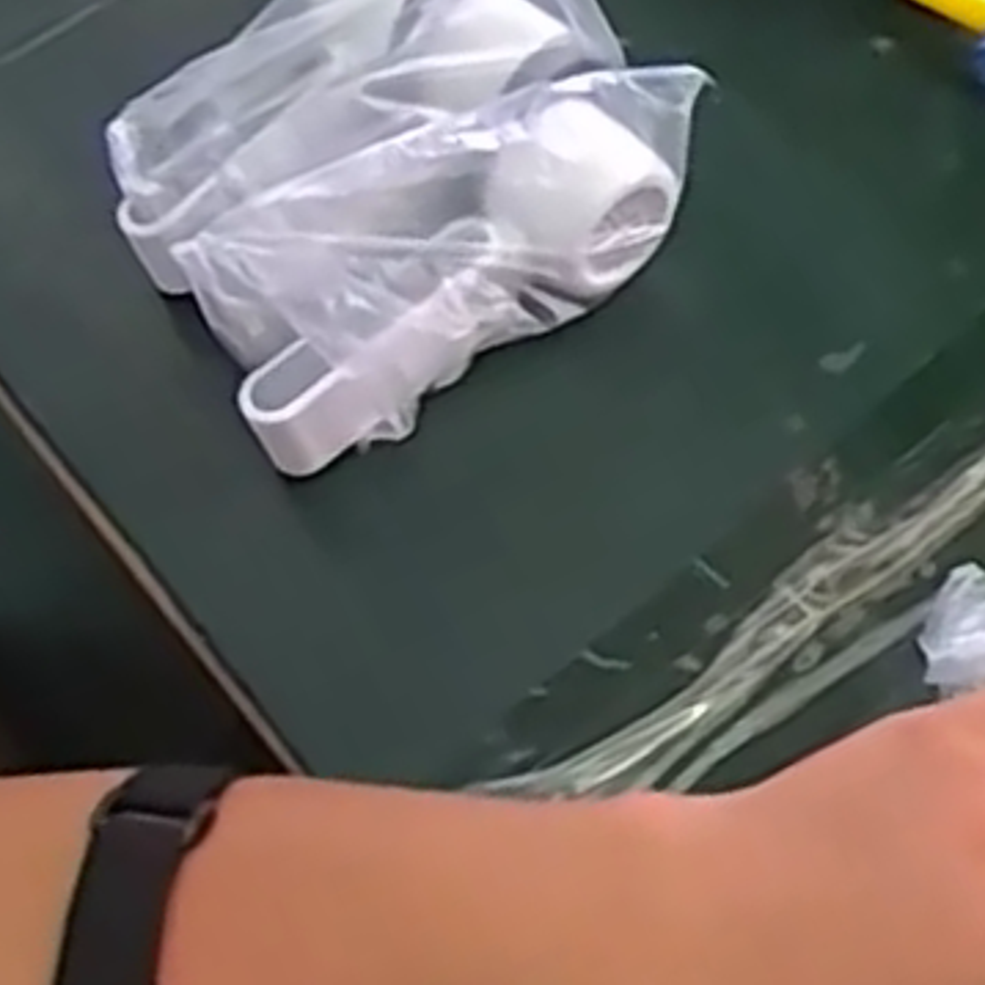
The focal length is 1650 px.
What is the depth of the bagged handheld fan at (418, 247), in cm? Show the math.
Opposite edges: (200, 305), (710, 80)
Real size ≈ 19.2 cm
Size in pixels = √((710 − 200)² + (305 − 80)²) = 557 px
Depth = focal length × real size / size in pixels = 1650 × 19.2 / 557 = 56.9 cm
